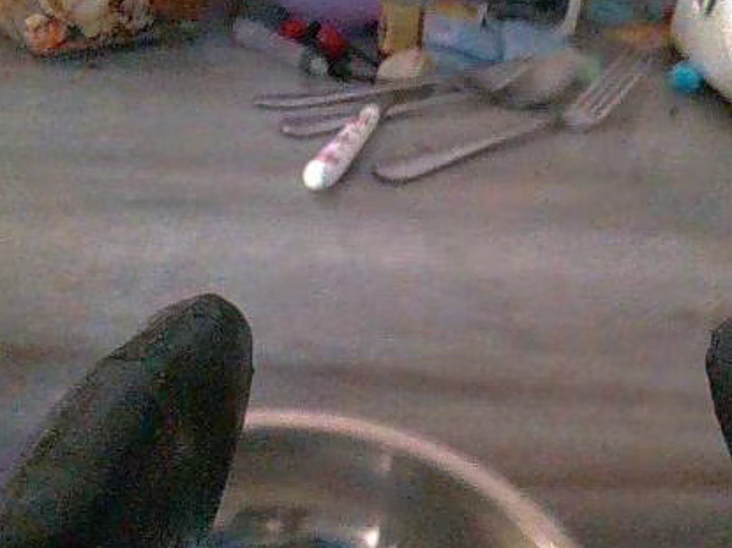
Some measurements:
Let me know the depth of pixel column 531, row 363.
Around 21.9 centimetres.
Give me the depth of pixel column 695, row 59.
It's roughly 42.3 centimetres from the lens.
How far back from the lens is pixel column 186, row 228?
26.5 centimetres from the camera.
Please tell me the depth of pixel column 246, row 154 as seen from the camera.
It's 31.3 centimetres away.
